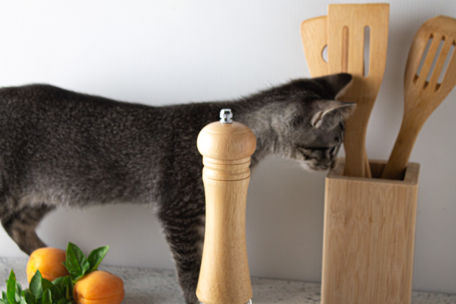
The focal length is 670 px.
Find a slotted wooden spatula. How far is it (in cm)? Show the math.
Location: (353, 64)
Opposite edges: (357, 176), (358, 5)
Size in pixels = sqrt((358 - 357)^2 + (176 - 5)^2) = 171 px
Actual size: about 17.9 cm
Distance = focal length * actual size / size in pixels = 670 * 17.9 / 171 = 70.1 cm
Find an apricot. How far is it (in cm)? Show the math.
Location: (47, 263)
Opposite edges: (27, 265), (64, 261)
Size in pixels = sqrt((64 - 27)^2 + (265 - 261)^2) = 37 px
Actual size: about 4.1 cm
Distance = focal length * actual size / size in pixels = 670 * 4.1 / 37 = 74.2 cm
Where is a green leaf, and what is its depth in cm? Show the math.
Location: (76, 262)
Opposite edges: (71, 243), (79, 278)
Size in pixels = sqrt((79 - 71)^2 + (278 - 243)^2) = 36 px
Actual size: about 3.8 cm
Distance = focal length * actual size / size in pixels = 670 * 3.8 / 36 = 70.7 cm
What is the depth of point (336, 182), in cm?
66.4
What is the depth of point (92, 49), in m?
0.79
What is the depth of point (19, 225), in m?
0.80
